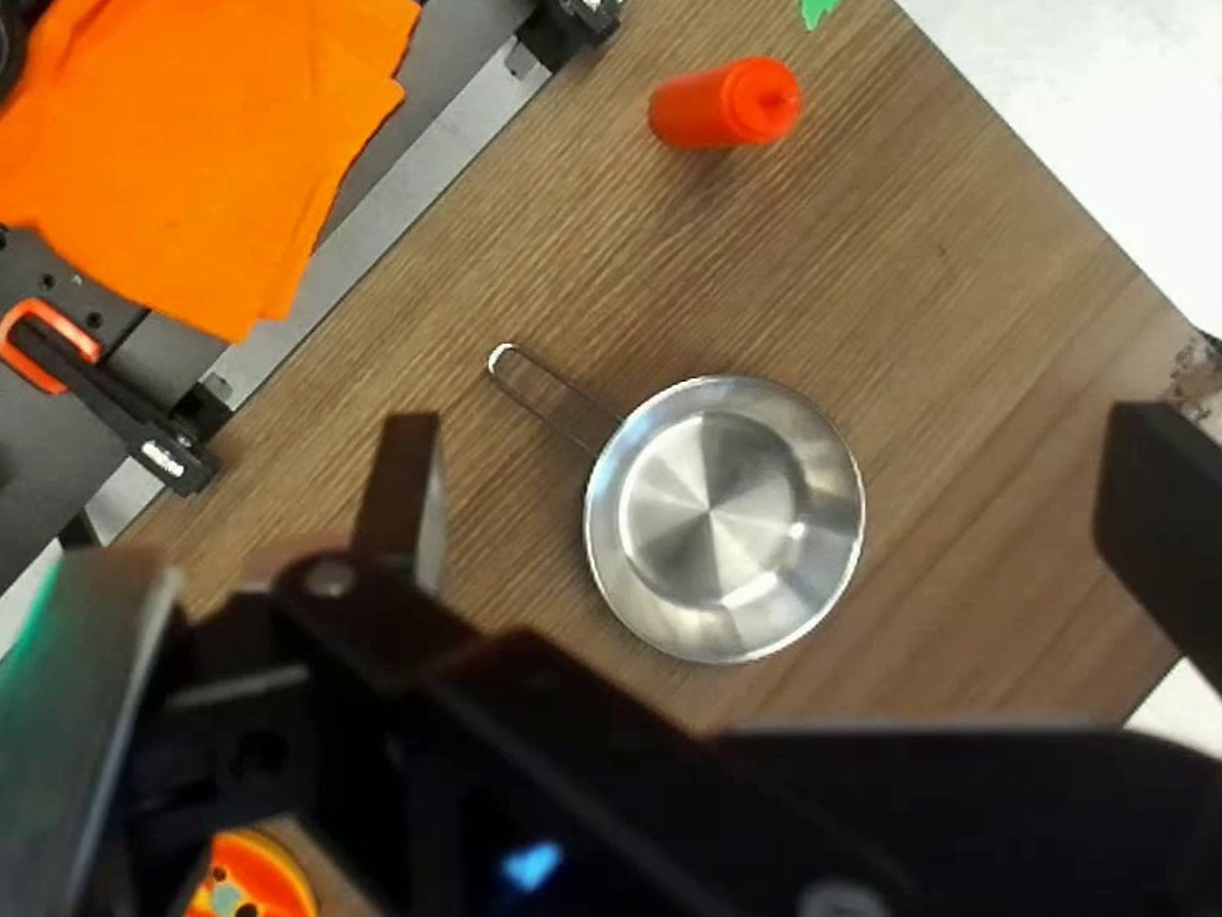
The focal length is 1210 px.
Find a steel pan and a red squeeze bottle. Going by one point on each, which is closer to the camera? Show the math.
Steel pan: at (720, 522), depth ~ 59.0 cm
Red squeeze bottle: at (717, 104), depth ~ 48.7 cm
Depths: 48.7 < 59.0
Closer: red squeeze bottle
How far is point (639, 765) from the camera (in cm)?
8.3
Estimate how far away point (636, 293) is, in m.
0.57
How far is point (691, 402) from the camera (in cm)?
56.9
